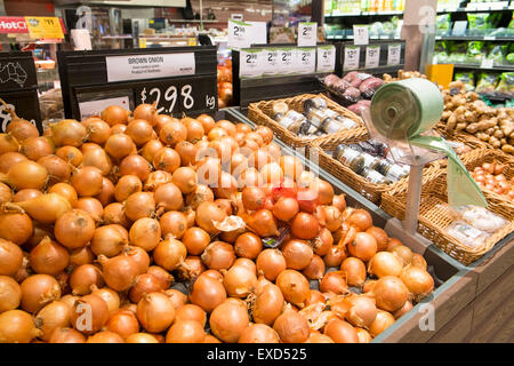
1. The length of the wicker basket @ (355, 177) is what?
Taking its longest dimension, the wicker basket @ (355, 177) measures about 0.40 m.
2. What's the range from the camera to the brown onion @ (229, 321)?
The range from the camera to the brown onion @ (229, 321) is 1.20 m.
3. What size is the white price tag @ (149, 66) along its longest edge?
The length of the white price tag @ (149, 66) is about 0.28 m.
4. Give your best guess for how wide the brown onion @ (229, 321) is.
The width of the brown onion @ (229, 321) is 0.08 m.
